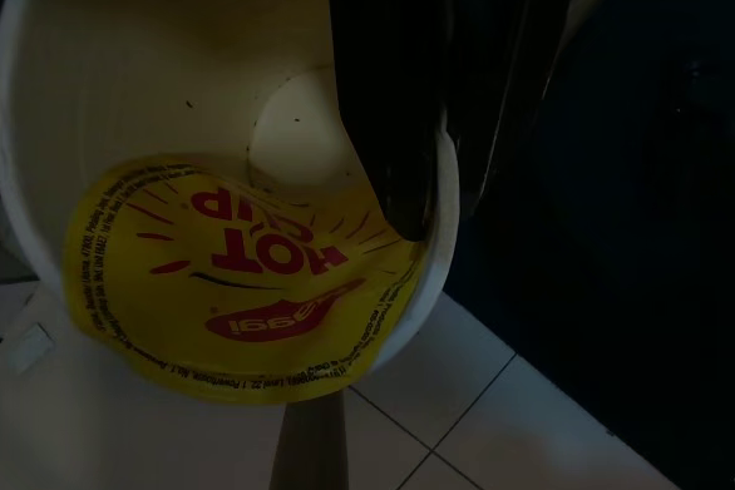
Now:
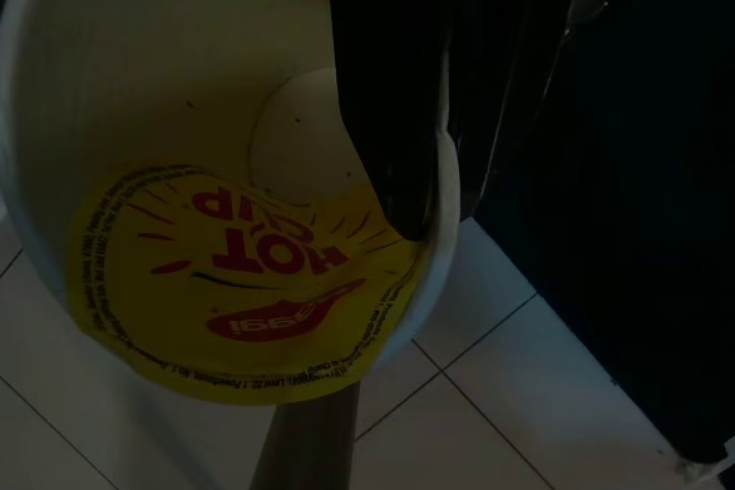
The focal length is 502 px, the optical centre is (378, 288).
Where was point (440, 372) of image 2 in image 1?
[431, 452]
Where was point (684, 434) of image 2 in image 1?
[691, 476]
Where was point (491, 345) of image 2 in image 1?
[479, 415]
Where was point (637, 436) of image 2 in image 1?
[645, 486]
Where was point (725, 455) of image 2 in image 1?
out of view
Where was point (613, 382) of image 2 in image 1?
[610, 434]
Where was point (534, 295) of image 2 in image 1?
[514, 356]
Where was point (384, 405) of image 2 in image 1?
out of view
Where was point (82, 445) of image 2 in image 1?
out of view
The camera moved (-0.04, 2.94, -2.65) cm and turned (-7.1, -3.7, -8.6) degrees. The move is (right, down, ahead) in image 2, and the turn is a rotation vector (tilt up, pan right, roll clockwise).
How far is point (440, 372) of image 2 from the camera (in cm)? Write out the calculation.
Match in image 1: (431, 452)
Lens distortion: small
With the camera's turn undone = (431, 452) rotated by (7.1, 3.7, 8.6) degrees = (442, 395)
Parallax in y = 395 − 372 = 23 px
Pixels from centre = 395 − 288 = 107 px
Depth = (focal length × move down − pixels from centre × move ahead) ÷ parallax = (502 × 2.94 − 107 × (-2.65)) ÷ 23 = (1475.88 − (-283.55)) ÷ 23 = 1759.43 ÷ 23 = 76.5 cm
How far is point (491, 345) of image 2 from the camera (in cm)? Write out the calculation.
Match in image 1: (479, 415)
Lens distortion: small
With the camera's turn undone = (479, 415) rotated by (7.1, 3.7, 8.6) degrees = (495, 368)
Parallax in y = 368 − 345 = 23 px
Pixels from centre = 368 − 288 = 80 px
Depth = (focal length × move down − pixels from centre × move ahead) ÷ parallax = (502 × 2.94 − 80 × (-2.65)) ÷ 23 = (1475.88 − (-212)) ÷ 23 = 1687.88 ÷ 23 = 73.4 cm
